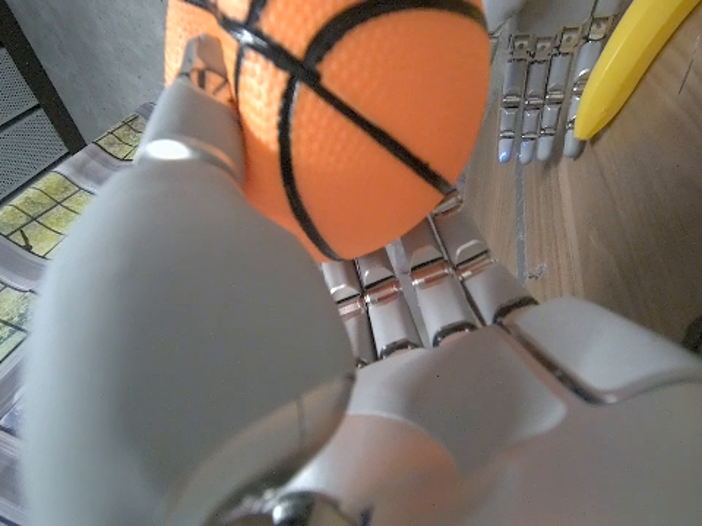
Query: Find how much deeper the surface at <135, 47> is than the surface at <607, 158> in this image. Roughly is fine.
Result: About 75 cm
Query: Please report the distance between the lens and the surface at <10, 371>. Roughly is fine.
Result: About 47 cm
Query: Between the surface at <63, 231> and the surface at <31, 100>, which is nearer the lens?
Result: The surface at <63, 231>
Query: How far back from the surface at <547, 104> is the surface at <111, 98> along the optical axis? Roughly is fine.
Result: About 86 cm
Query: how far apart the surface at <111, 98> and the surface at <607, 158>
Roughly is fine.
Result: About 148 cm
